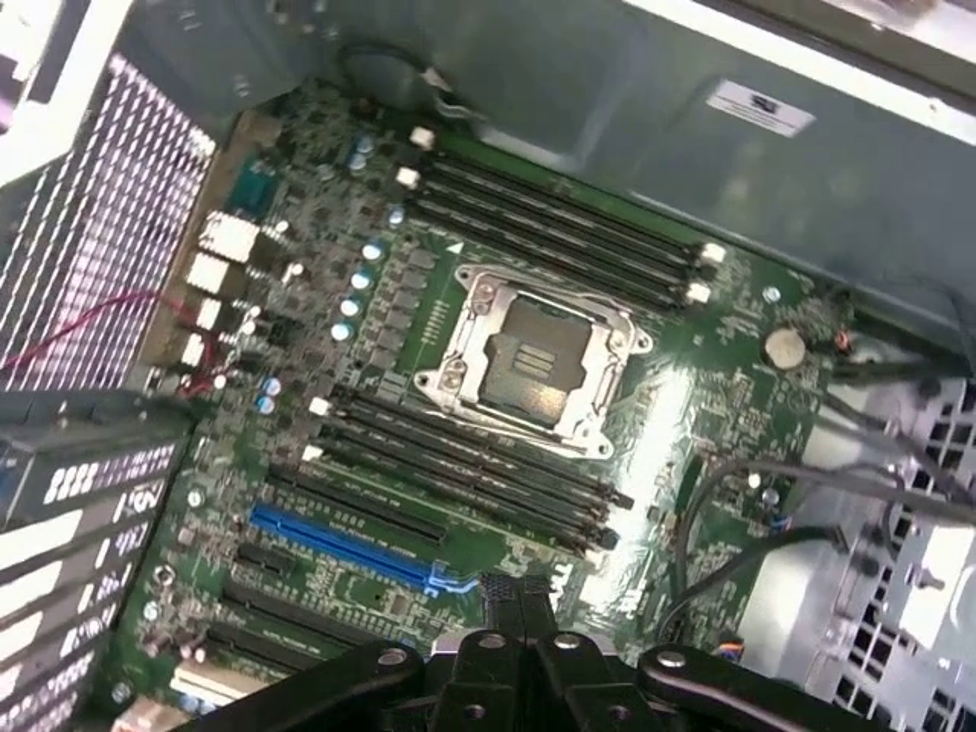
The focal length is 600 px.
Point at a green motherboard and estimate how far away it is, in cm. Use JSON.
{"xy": [709, 388], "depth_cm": 29.9}
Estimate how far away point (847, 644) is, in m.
0.310
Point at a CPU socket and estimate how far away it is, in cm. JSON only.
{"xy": [537, 354], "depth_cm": 29.5}
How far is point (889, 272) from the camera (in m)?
0.267
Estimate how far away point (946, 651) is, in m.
0.219
